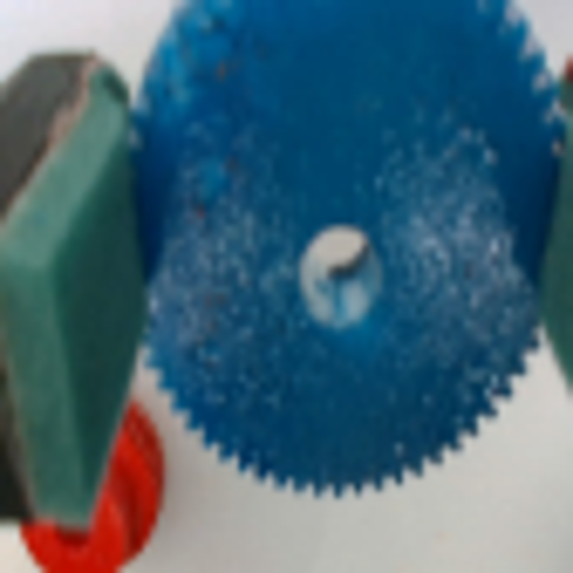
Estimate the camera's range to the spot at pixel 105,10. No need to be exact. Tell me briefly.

Roughly 317 mm.

